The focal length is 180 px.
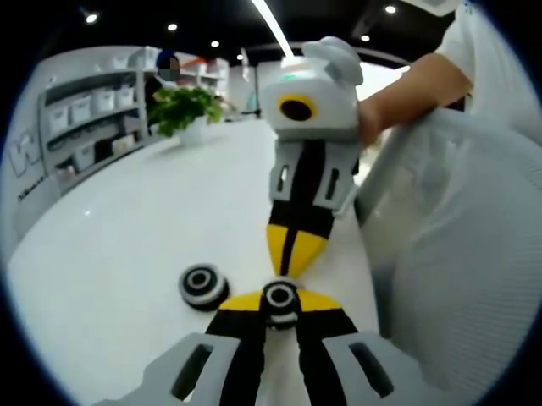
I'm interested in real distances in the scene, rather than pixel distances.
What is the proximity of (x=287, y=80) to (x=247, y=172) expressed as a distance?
29.8 cm

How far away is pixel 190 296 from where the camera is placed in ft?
0.390

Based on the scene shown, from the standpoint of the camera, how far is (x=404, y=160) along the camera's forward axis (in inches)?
8.08

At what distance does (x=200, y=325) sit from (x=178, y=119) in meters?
0.768

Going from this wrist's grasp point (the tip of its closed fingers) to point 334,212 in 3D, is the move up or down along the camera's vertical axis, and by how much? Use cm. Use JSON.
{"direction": "up", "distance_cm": 5.5}

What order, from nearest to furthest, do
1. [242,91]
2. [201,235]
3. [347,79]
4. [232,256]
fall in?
[347,79] → [232,256] → [201,235] → [242,91]

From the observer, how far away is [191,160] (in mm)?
513

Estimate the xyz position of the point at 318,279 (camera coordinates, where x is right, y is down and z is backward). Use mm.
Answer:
(39, 67, -156)

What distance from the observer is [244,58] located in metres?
1.638

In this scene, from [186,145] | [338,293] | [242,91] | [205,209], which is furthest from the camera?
[242,91]

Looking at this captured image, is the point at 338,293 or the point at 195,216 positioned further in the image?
the point at 195,216

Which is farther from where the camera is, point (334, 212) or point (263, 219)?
point (263, 219)

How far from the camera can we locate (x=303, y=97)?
100 mm

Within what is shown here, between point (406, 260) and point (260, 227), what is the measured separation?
18.3 centimetres

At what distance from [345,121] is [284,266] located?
122 millimetres

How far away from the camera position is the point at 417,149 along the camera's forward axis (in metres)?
0.178

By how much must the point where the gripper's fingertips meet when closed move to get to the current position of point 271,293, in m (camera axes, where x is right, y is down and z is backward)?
(-0.007, 0.005, -0.007)

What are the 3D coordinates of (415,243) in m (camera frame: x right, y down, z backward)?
(0.160, 0.040, -0.159)

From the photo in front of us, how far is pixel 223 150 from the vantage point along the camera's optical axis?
57.9cm

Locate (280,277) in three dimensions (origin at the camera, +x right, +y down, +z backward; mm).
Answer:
(4, 57, -139)

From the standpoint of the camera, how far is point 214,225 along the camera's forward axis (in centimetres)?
22.9

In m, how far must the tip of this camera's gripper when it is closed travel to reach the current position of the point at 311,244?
0.042

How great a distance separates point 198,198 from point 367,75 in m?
5.430

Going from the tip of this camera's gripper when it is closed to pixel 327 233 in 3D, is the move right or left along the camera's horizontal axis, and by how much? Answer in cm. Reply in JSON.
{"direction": "right", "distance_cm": 3.6}

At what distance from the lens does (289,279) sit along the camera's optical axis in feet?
0.453

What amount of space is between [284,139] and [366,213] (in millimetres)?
183

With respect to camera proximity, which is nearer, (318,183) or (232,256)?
(318,183)
